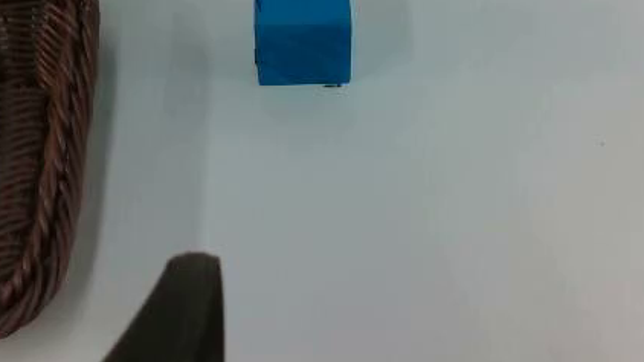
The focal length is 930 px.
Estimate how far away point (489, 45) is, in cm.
49.6
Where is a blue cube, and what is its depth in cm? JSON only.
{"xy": [302, 14], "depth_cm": 45.4}
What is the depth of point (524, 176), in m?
0.442
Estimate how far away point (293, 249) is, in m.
0.425
